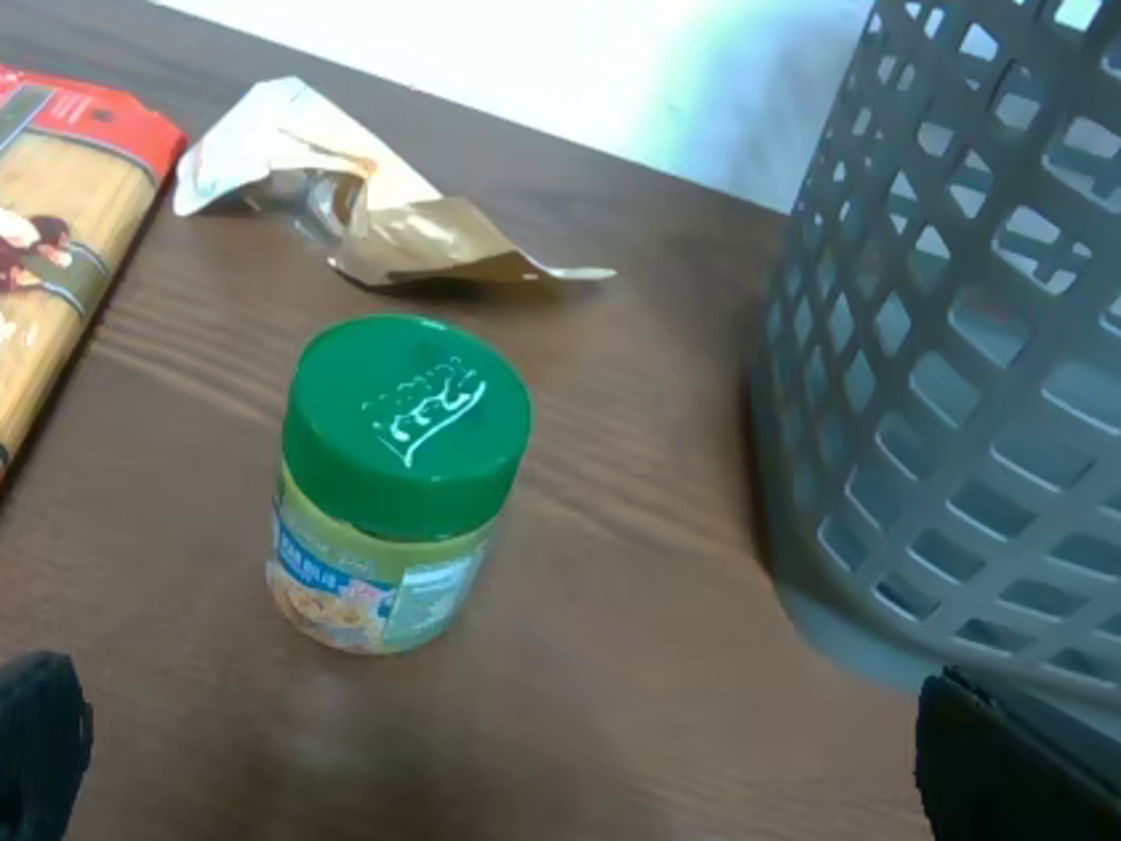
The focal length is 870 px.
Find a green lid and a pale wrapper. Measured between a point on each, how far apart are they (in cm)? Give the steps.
Green lid: at (408, 403), depth ≈ 22.8 cm
Pale wrapper: at (286, 150), depth ≈ 40.7 cm
Difference across the image ≈ 14.2 cm
Depth difference = 40.7 - 22.8 = 17.9 cm
Straight-line distance = √(difference across the image² + depth difference²) = √(14.2² + 17.9²) = 22.8 cm
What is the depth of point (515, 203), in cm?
51.3
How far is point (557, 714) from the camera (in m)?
0.27
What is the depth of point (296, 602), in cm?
25.4
